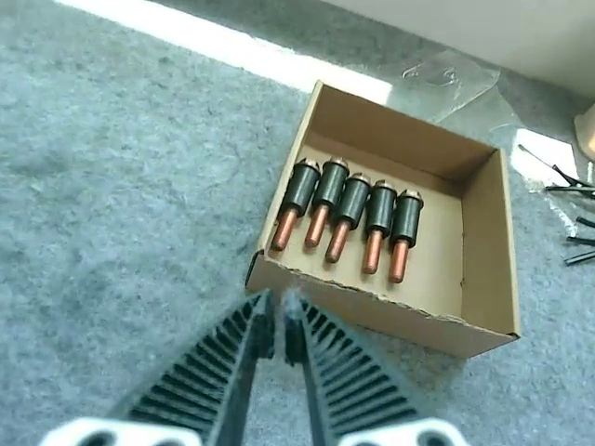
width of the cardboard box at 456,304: 14.9 centimeters.
